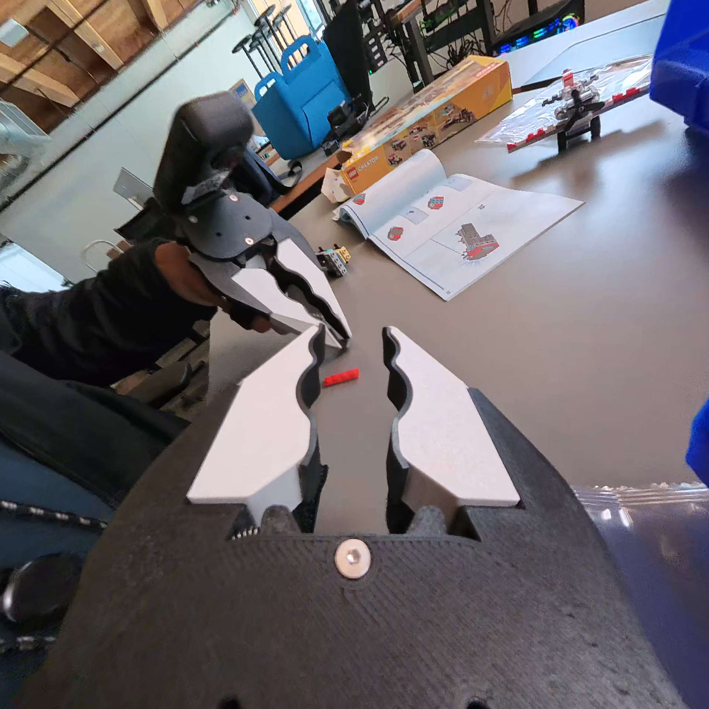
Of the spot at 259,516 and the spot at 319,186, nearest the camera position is the spot at 259,516.
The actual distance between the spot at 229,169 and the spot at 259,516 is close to 9 inches.
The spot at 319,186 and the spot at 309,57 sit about 21 inches from each other.
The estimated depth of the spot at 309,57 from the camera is 46 inches.
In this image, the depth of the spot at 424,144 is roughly 18 inches.
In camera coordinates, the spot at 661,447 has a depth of 5 inches.
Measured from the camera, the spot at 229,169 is 8 inches away.
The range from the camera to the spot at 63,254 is 193 inches.
